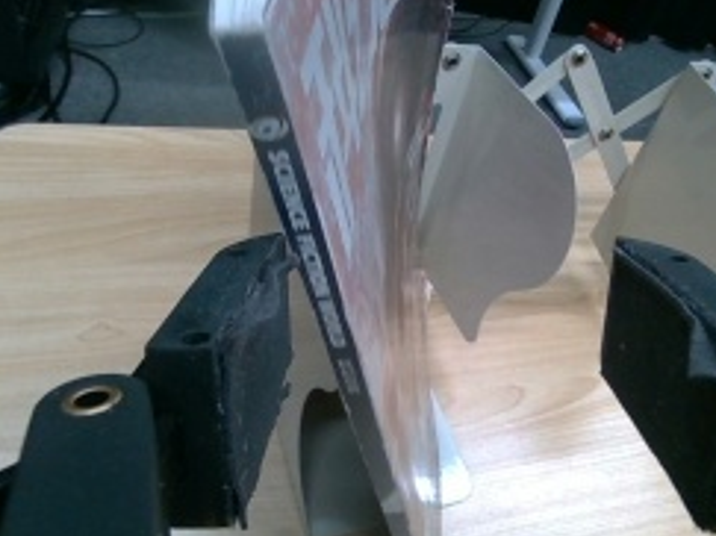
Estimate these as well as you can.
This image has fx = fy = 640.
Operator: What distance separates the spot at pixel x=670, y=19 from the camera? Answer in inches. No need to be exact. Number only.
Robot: 91
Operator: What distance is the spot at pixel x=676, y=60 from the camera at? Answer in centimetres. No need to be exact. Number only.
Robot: 229
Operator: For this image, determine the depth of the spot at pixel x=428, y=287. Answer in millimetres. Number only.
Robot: 385
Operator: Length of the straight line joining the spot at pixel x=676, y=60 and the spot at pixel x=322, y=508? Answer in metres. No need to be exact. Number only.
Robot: 2.50
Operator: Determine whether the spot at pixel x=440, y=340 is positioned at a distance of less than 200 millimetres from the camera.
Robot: No
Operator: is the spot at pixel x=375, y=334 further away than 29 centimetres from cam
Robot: No
